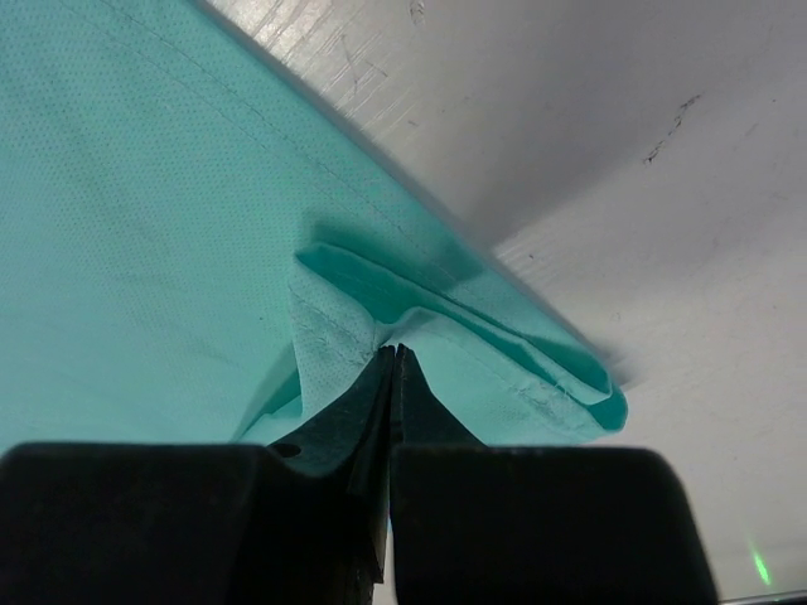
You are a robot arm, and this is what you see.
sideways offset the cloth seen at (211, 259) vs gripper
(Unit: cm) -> 5.8 cm left
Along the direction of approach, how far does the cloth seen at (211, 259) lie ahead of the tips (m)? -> 0.026 m
